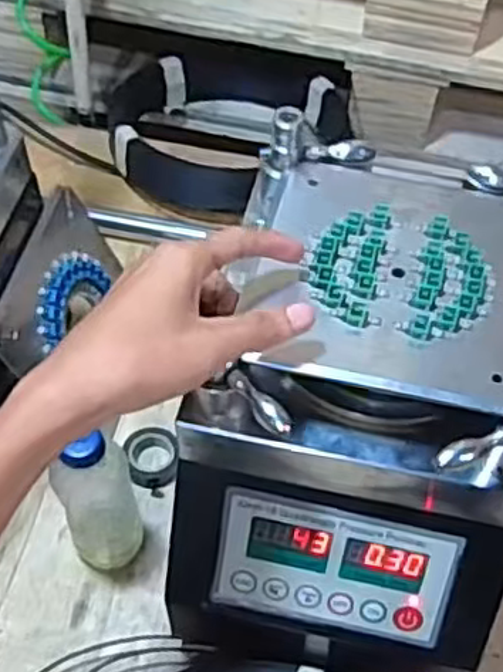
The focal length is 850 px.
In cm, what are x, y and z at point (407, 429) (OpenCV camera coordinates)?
(9.4, 5.7, 50.6)

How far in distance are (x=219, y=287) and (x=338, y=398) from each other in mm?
96

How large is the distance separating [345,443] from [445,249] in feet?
0.441

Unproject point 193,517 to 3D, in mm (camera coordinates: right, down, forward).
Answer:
(-38, 119, 543)

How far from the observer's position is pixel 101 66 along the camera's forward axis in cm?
114.3

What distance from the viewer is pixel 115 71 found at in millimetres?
1147

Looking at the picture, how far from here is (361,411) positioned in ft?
1.664

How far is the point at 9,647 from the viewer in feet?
2.118

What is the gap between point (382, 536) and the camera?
521 mm

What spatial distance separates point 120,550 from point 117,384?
335mm

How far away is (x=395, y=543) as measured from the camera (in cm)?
52.0

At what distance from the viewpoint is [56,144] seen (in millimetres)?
994

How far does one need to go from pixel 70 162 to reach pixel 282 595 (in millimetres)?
596

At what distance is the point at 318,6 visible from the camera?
102.7cm

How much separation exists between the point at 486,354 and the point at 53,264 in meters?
0.375

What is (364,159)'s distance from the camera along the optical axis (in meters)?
0.599

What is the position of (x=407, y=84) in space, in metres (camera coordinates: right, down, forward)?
(0.176, -0.274, 1.016)
